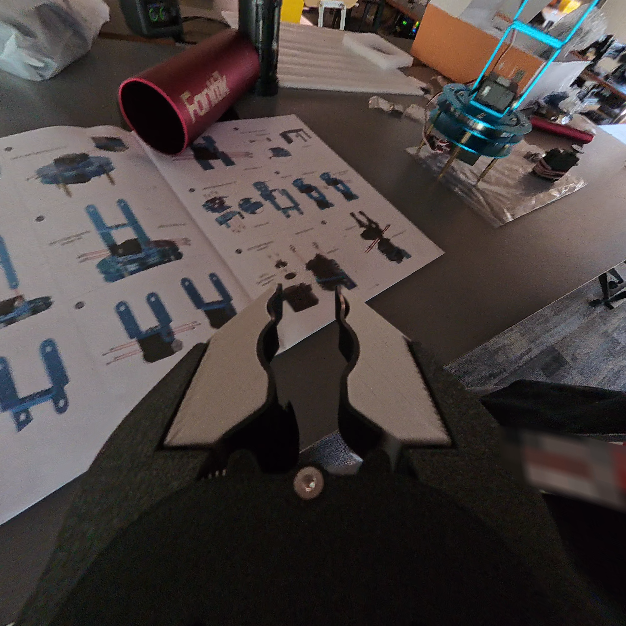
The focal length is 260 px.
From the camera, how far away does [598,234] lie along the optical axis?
386mm

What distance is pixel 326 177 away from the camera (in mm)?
310

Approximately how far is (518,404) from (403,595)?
1.195ft

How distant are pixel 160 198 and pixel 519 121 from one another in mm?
432

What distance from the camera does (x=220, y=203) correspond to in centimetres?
24.7

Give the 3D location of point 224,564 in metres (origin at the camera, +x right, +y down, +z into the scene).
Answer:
(-0.014, 0.040, 0.041)

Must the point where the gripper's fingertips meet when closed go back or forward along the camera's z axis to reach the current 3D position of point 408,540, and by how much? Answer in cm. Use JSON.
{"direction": "back", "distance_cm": 10.8}

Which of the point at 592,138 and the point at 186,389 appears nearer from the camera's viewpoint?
the point at 186,389

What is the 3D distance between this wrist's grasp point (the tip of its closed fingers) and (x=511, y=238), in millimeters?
317

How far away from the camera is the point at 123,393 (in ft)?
0.497

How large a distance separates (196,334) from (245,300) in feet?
0.140

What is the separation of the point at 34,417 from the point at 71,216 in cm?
14.7

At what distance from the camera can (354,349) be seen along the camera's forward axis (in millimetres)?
94

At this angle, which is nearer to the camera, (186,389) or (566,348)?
(186,389)

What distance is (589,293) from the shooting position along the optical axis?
2.134 meters

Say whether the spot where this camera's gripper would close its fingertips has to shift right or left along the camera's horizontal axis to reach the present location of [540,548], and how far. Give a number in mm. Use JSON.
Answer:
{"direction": "right", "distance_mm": 40}

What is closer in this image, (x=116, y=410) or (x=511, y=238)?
(x=116, y=410)

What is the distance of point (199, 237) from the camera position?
0.220 m

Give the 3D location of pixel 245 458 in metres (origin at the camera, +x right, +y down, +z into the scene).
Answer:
(-0.015, 0.032, 0.058)

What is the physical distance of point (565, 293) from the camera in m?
0.298

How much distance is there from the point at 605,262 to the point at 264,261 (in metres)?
0.453

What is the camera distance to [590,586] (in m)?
0.159

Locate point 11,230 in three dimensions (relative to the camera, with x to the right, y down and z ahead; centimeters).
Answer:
(-21.3, -5.9, 18.5)

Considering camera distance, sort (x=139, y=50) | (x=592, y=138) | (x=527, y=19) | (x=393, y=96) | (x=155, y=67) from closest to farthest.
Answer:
1. (x=155, y=67)
2. (x=139, y=50)
3. (x=393, y=96)
4. (x=592, y=138)
5. (x=527, y=19)

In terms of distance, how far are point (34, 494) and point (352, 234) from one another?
280 mm

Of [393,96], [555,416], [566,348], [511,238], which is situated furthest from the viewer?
[566,348]

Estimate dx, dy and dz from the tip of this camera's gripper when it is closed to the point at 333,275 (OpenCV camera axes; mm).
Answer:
(19, -20, 82)
